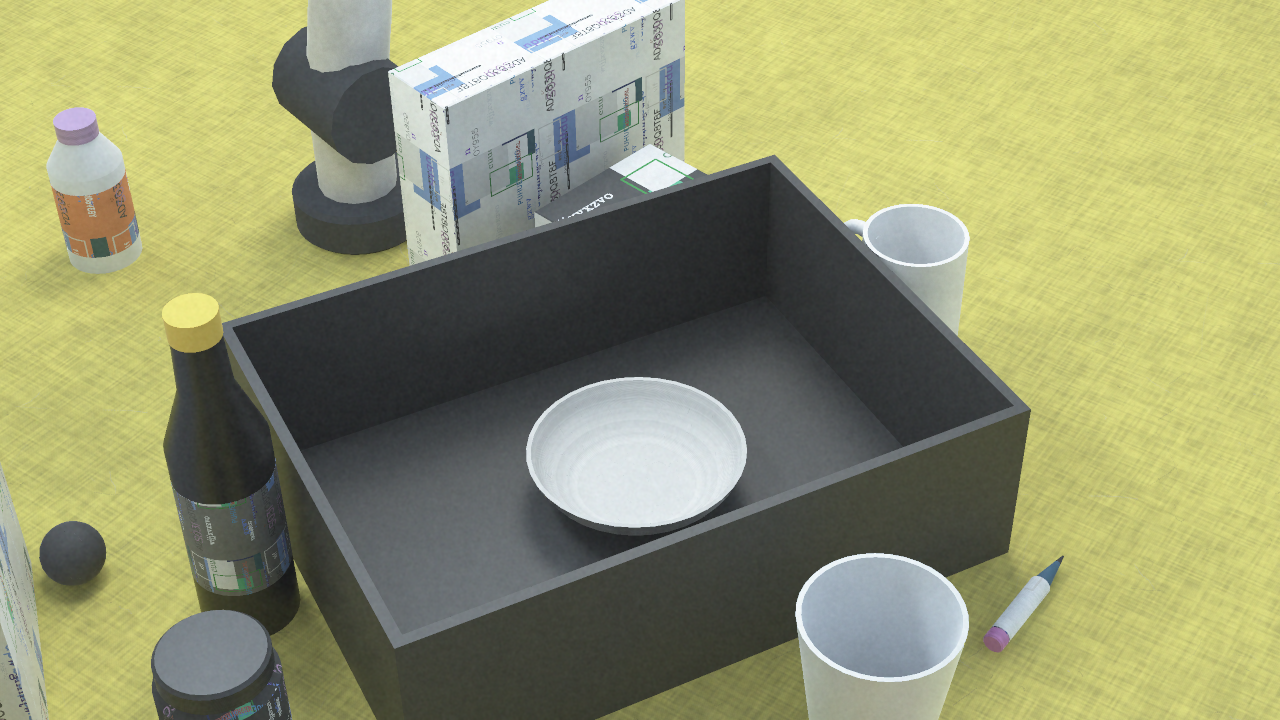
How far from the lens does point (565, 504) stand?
4.026 ft

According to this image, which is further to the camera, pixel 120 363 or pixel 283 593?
pixel 120 363

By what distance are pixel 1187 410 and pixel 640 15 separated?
0.470 meters

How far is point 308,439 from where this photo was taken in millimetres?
1286

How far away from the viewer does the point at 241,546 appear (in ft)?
3.655

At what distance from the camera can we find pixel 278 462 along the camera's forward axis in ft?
3.786

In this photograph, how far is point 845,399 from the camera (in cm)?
132.2

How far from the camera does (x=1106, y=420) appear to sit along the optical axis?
4.287ft

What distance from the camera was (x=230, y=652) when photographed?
99.3cm

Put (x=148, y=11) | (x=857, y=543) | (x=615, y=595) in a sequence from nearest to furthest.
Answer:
(x=615, y=595), (x=857, y=543), (x=148, y=11)

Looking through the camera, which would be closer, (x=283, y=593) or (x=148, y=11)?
(x=283, y=593)

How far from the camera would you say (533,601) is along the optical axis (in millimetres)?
1029

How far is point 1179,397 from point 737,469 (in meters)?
0.325

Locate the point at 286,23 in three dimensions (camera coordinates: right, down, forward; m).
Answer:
(-0.314, -0.299, 1.720)

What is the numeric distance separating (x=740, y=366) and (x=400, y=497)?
0.849 feet

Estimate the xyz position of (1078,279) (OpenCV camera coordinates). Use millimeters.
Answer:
(323, -59, 1425)

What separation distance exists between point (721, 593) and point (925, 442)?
0.480 feet
